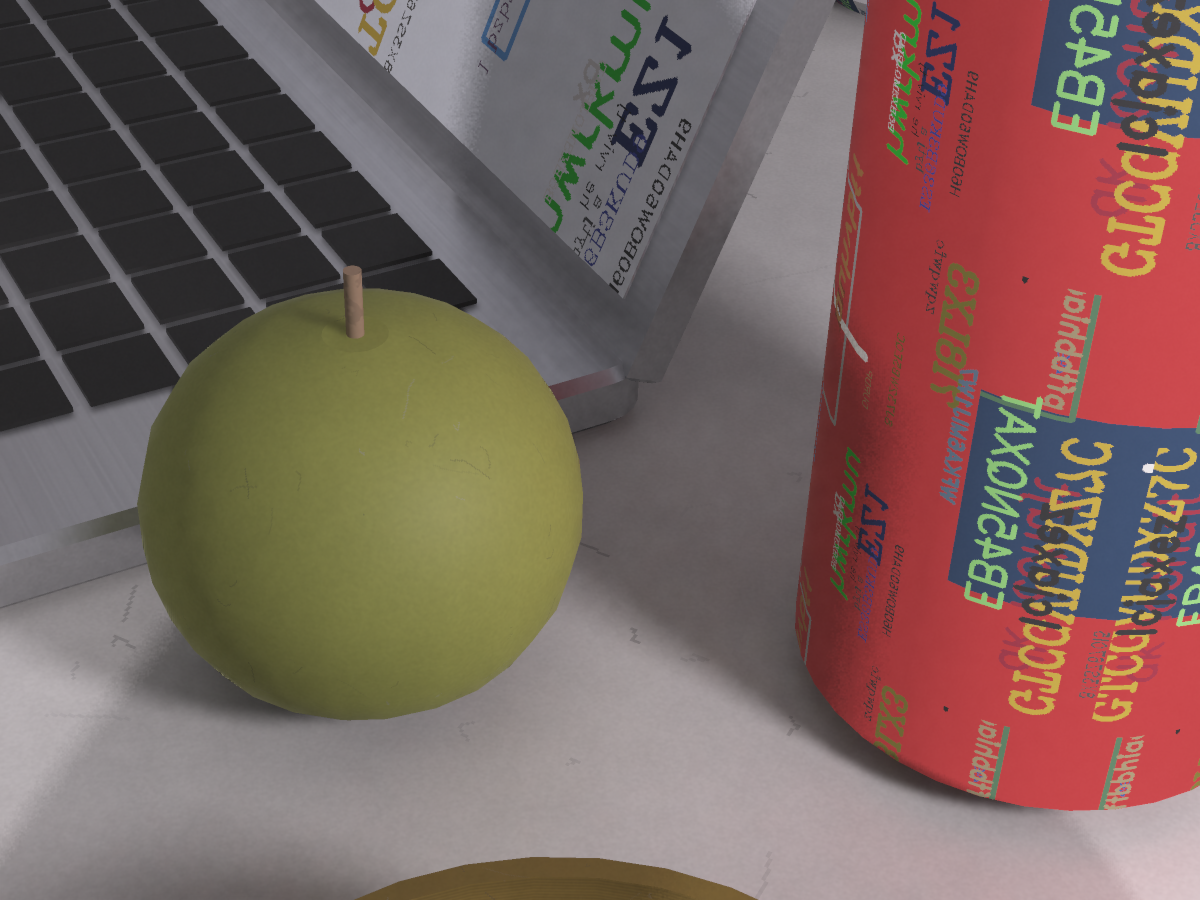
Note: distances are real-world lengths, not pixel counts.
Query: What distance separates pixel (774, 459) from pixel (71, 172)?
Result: 156 mm.
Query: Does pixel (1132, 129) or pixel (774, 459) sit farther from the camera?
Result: Pixel (774, 459).
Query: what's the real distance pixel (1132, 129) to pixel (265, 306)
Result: 190 mm.
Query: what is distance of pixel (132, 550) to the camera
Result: 322 mm.
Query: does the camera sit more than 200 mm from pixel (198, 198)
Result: Yes.
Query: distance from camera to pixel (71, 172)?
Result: 404 mm.
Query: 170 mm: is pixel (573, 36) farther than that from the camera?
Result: Yes.
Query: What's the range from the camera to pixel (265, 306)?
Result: 368 mm.
